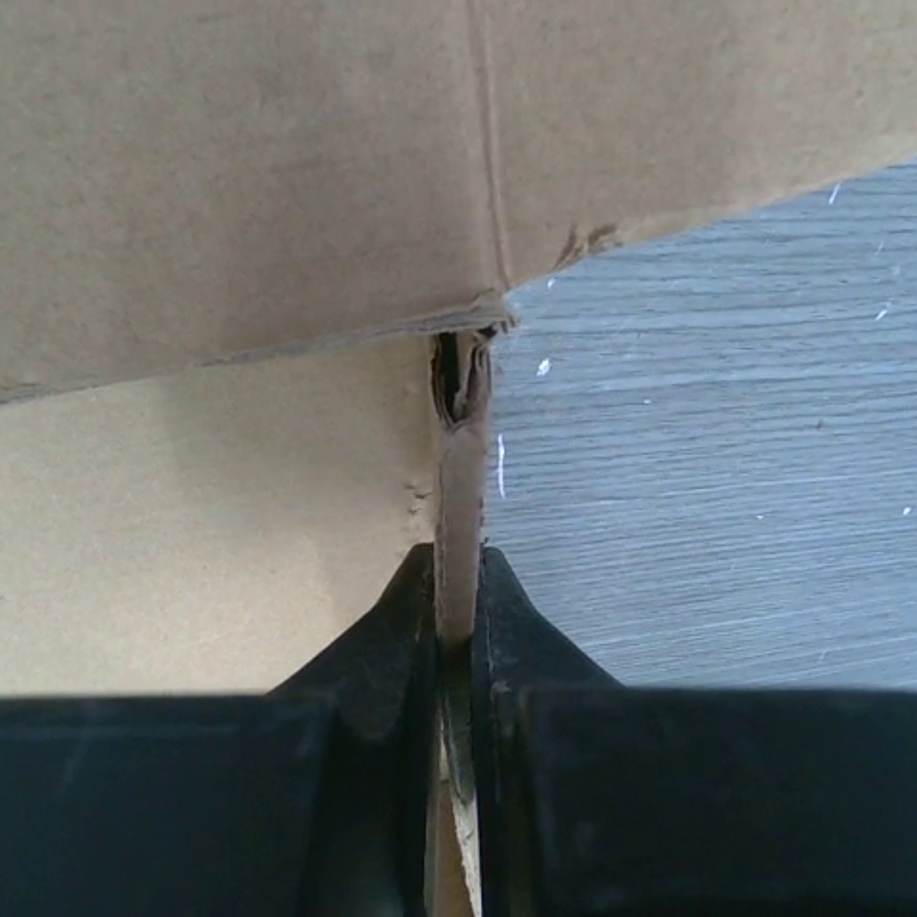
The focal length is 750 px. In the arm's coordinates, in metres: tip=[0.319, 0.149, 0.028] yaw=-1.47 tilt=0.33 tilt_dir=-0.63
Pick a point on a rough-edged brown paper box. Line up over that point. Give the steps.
Rough-edged brown paper box: pixel (123, 190)
Spot straight below the gripper: (438, 512)
Gap right in the image ~ -0.046 m
Gap up in the image ~ 0.071 m
Image right, in the arm's axes = (cos(yaw), sin(yaw)) = (cos(-1.47), sin(-1.47)) = (0.101, -0.995)
Image up, in the arm's axes = (-sin(yaw), cos(yaw)) = (0.995, 0.101)
Move = gap right * image right + gap up * image up = -0.046 * (0.101, -0.995) + 0.071 * (0.995, 0.101) = (0.066, 0.053) m
Target = tip + move = (0.319, 0.149) + (0.066, 0.053) = (0.385, 0.202) m
Distance to move = sqrt(0.066**2 + 0.053**2) = 0.085 m
Lined up before moving (within 0.02 m)? 0.085 >= 0.02, so no
